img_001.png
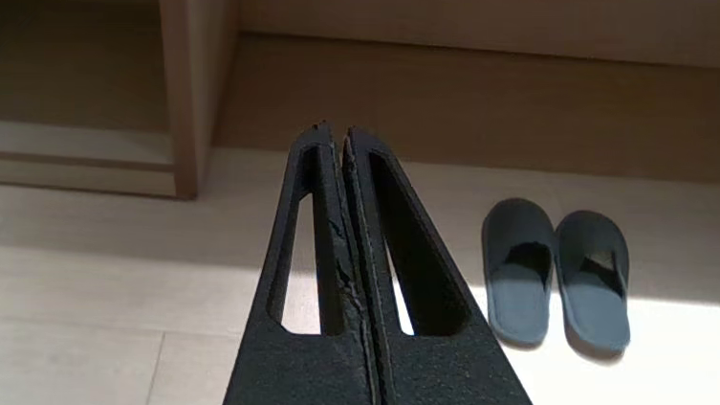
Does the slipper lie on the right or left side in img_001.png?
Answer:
right
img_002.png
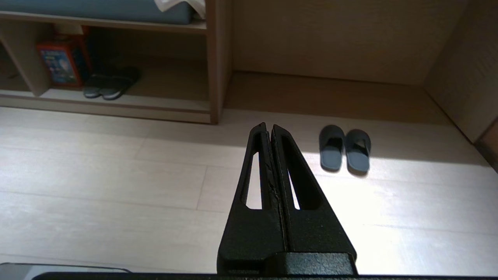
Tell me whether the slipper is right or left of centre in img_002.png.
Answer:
right
